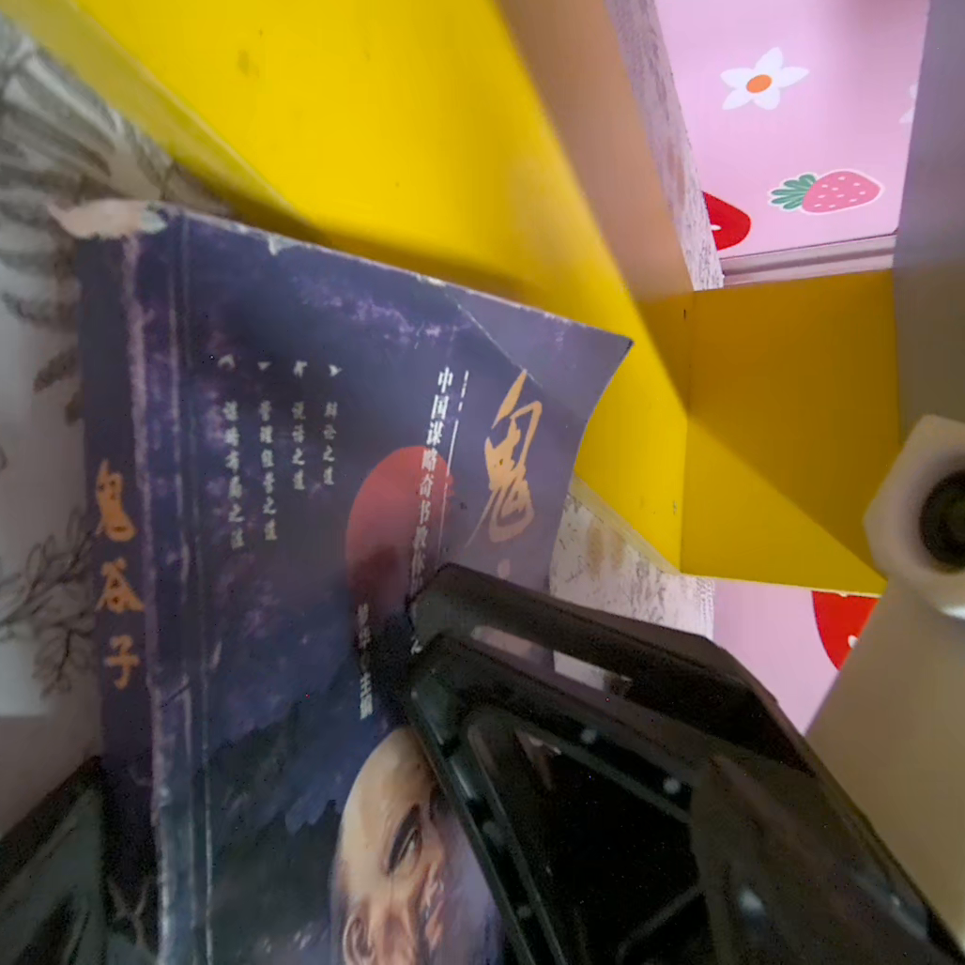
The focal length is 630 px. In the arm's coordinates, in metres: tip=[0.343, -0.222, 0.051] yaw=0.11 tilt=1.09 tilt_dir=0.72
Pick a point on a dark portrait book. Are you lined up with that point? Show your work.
Dark portrait book: at (340, 415)
Where the gripper would land if it went straight down: (283, 757)
Gap right in the picture ≈ 0.006 m
Gap up in the picture ≈ 0.055 m
Picture right, in the arm's axes = (cos(yaw), sin(yaw)) = (cos(0.11), sin(0.11)) = (0.994, 0.110)
Picture up, in the arm's axes = (-sin(yaw), cos(yaw)) = (-0.110, 0.994)
Move = gap right · picture right + gap up · picture up = 0.006 · (0.994, 0.110) + 0.055 · (-0.110, 0.994) = (0.000, 0.055) m
Goal = tip + move = (0.343, -0.222) + (0.000, 0.055) = (0.343, -0.167) m
Distance to move = √(0.000² + 0.055²) = 0.055 m
Lined up (within 0.02 m)? 0.055 ≥ 0.02, so no
